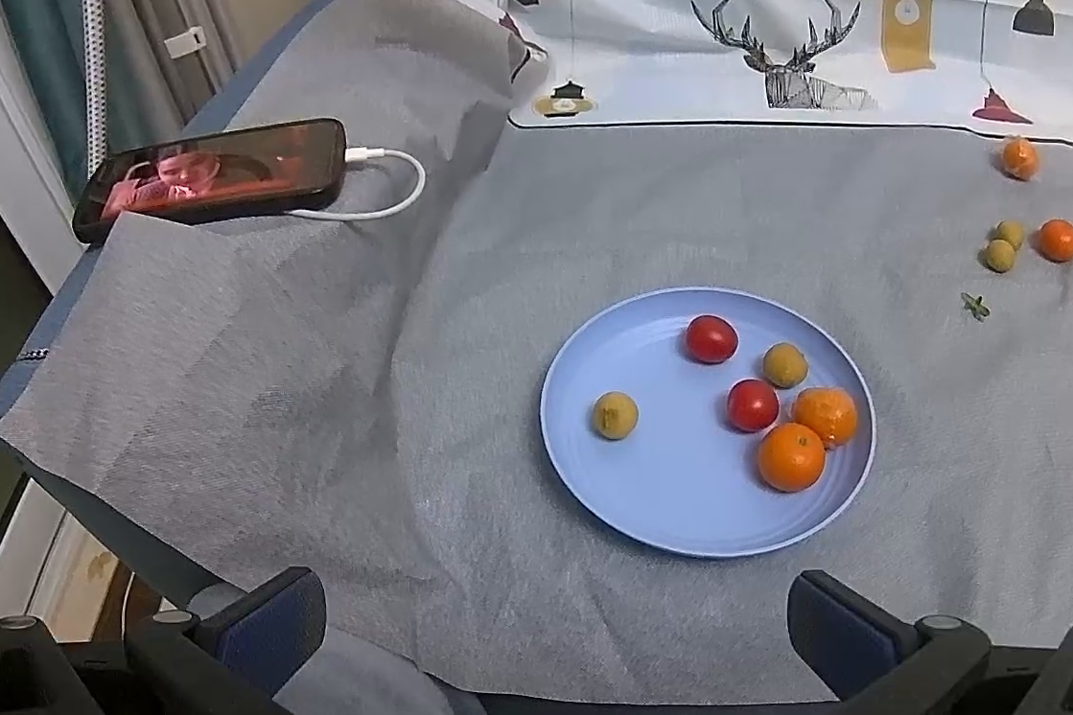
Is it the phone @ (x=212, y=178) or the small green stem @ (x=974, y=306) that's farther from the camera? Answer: small green stem
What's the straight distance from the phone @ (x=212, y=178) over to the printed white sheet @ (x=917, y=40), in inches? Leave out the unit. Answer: 28.6
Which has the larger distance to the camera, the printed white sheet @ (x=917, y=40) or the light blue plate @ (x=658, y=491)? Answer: printed white sheet
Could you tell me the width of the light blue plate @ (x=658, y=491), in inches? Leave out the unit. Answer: 7.9
